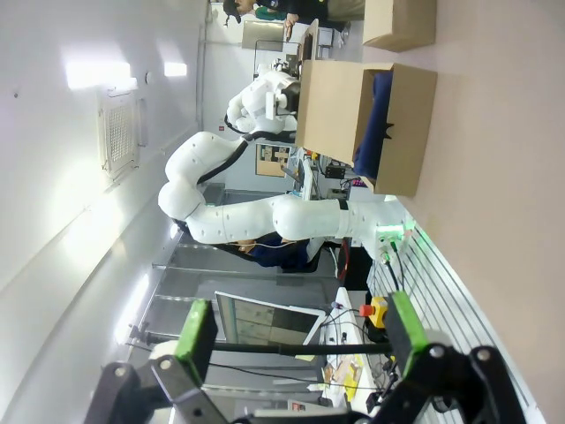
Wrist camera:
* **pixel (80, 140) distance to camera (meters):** 2.099
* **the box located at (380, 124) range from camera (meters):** 0.531
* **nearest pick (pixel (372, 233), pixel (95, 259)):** pixel (372, 233)
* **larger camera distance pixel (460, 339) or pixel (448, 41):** pixel (460, 339)
